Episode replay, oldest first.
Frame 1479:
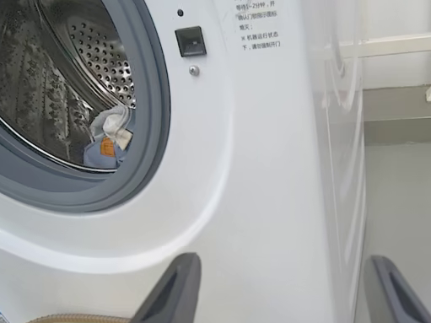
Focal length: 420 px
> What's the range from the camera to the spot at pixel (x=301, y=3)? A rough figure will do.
Roughly 0.29 metres.
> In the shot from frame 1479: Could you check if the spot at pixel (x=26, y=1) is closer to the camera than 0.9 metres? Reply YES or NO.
YES.
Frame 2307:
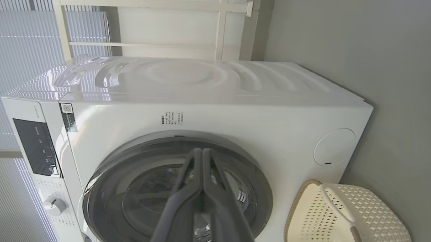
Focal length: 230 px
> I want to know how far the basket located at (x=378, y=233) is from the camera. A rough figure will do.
Maybe 0.42 metres.
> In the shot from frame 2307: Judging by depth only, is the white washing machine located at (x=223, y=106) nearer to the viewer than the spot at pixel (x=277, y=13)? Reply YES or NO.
YES.
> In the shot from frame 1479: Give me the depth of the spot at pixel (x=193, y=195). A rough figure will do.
Its depth is about 0.41 metres.
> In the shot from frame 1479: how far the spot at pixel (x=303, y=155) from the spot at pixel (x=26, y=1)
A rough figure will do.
About 0.54 metres.
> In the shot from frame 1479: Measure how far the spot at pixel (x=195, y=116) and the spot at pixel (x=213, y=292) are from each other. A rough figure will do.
Close to 0.20 metres.
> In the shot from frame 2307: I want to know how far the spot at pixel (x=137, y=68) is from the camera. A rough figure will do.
The camera is 0.61 metres from the spot at pixel (x=137, y=68).
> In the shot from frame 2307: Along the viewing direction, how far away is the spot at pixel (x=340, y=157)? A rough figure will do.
Approximately 0.57 metres.
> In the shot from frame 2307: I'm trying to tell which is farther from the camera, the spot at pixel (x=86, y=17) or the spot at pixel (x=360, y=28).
the spot at pixel (x=86, y=17)
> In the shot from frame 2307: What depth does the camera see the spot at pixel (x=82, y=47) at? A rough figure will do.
The spot at pixel (x=82, y=47) sits about 1.06 metres away.
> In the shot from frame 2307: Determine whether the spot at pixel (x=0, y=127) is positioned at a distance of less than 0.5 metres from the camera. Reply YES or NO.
NO.
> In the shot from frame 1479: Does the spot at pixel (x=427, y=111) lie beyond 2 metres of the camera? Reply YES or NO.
NO.
